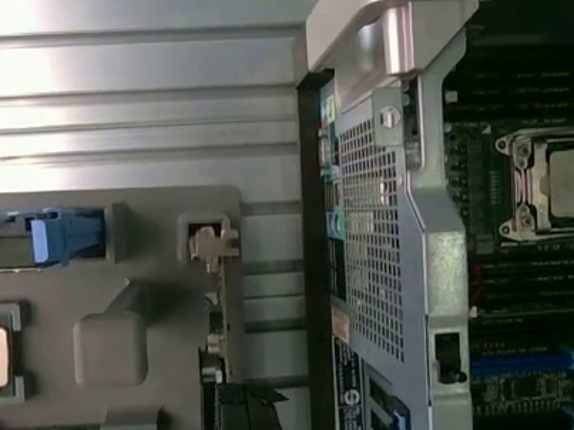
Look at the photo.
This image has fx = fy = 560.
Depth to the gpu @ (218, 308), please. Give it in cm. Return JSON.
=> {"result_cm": 30.2}
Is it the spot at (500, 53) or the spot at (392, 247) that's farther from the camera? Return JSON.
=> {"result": "spot at (500, 53)"}
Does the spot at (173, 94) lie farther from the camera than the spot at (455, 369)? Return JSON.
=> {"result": true}
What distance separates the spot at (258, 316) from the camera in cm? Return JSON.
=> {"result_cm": 38.1}
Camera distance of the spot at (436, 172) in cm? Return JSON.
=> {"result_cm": 23.6}
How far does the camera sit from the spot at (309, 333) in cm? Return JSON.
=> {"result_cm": 37.0}
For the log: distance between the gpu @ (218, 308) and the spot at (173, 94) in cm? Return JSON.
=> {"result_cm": 15.4}
